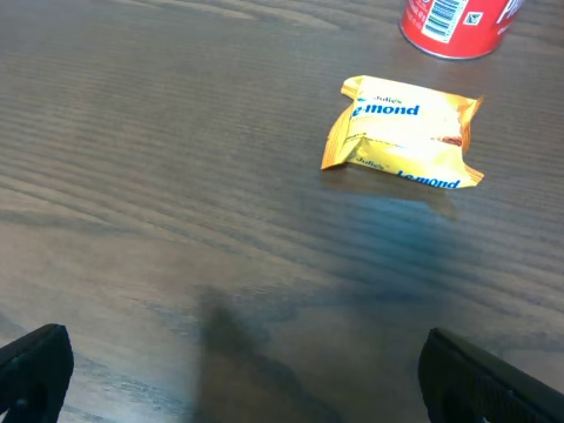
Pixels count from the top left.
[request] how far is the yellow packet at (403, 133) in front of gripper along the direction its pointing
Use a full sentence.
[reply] Depth-wise, along the approach, the yellow packet at (403, 133) lies in front of the fingers by 0.117 m.
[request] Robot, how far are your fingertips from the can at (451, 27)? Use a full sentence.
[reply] Measured from the fingertips, the can at (451, 27) is 0.232 m away.
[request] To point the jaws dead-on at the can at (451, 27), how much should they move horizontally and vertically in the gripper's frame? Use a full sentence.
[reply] Aligning the claw with the can at (451, 27) in the tool frame takes 0.126 m right and 0.072 m up.
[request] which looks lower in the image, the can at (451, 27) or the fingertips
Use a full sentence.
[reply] The fingertips are lower in the image.
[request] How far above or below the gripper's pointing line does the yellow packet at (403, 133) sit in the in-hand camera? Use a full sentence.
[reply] The gripper's vertical error to the yellow packet at (403, 133), expressed in its own frame, is 0.024 m up.
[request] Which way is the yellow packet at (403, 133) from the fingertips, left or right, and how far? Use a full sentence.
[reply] The TCP must translate sideways to align with the yellow packet at (403, 133), by 0.081 m right.
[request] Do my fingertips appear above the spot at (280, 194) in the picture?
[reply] No.
